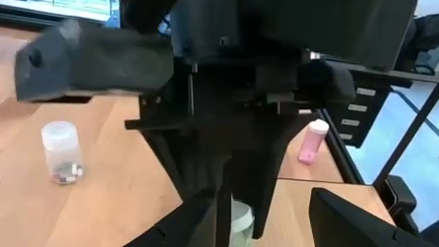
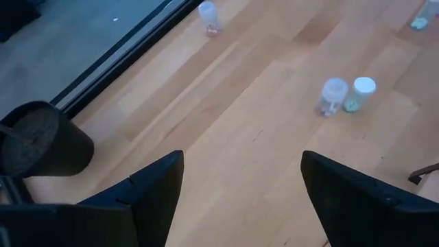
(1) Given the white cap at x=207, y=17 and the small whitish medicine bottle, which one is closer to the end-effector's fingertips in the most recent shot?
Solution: The small whitish medicine bottle.
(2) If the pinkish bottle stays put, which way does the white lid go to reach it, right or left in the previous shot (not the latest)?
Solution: Right.
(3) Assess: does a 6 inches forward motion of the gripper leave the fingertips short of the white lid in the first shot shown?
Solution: Yes.
